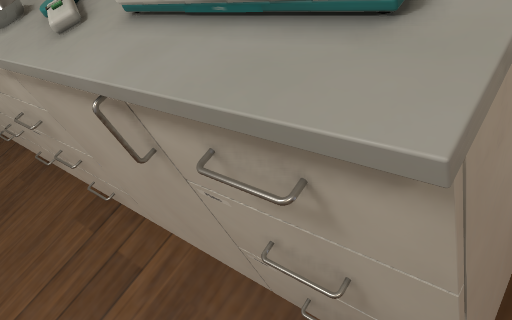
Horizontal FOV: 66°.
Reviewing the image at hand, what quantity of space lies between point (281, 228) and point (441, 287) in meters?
0.26

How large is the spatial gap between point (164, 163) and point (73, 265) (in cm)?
112.3

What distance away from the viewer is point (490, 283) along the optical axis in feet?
2.09

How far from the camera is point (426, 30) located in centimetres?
32.4

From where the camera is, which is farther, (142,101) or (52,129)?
(52,129)

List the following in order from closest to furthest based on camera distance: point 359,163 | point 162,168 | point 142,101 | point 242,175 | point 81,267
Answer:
point 359,163 → point 142,101 → point 242,175 → point 162,168 → point 81,267

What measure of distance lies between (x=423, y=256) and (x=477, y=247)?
0.08m

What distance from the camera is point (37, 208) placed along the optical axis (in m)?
2.00

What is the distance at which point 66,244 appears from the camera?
1.73 metres

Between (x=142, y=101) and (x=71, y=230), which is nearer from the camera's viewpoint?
(x=142, y=101)

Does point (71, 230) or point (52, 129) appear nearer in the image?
point (52, 129)

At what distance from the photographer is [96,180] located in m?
1.53

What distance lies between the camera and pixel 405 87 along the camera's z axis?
11.34 inches

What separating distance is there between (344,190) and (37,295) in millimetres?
1605

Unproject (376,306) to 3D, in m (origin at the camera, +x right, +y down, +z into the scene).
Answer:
(0.200, 0.243, 0.652)

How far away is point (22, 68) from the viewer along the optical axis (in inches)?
27.20

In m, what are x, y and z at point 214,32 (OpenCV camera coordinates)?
(-0.050, -0.153, 0.472)

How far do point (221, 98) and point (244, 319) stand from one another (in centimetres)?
98.3

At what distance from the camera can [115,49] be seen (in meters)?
0.56

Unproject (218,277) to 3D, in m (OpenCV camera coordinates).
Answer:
(-0.127, 0.397, 1.325)

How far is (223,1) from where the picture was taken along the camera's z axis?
466 millimetres

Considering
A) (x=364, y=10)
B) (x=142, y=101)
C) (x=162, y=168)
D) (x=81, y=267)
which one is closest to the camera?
(x=364, y=10)

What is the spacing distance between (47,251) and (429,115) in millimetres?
1866
